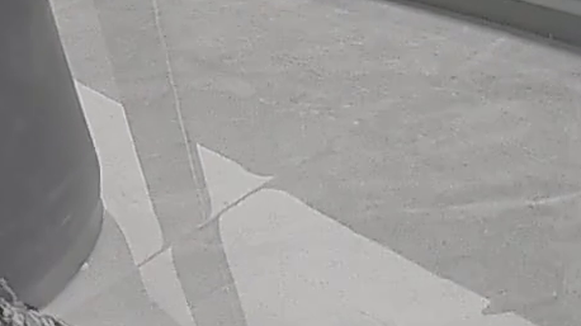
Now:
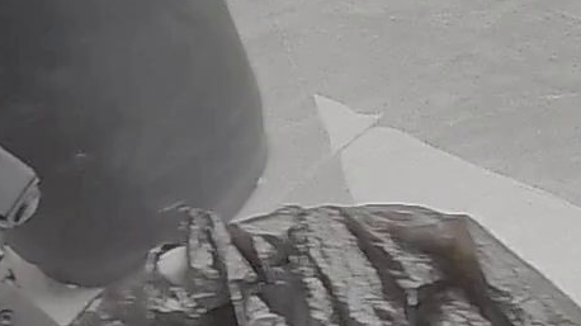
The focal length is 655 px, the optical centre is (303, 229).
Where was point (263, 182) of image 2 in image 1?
[86, 267]
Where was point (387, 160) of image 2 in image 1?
[222, 260]
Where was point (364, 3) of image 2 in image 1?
[240, 81]
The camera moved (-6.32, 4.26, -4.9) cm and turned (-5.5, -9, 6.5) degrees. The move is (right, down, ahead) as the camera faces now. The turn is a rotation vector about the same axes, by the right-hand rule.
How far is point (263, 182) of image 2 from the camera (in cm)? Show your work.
Same point in image 1: (86, 267)
Lens distortion: too large to triangulate
Depth by eye ≈ 68.5 cm
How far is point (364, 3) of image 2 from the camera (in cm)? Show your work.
Same point in image 1: (240, 81)
Lens distortion: too large to triangulate
Depth by eye ≈ 91.0 cm
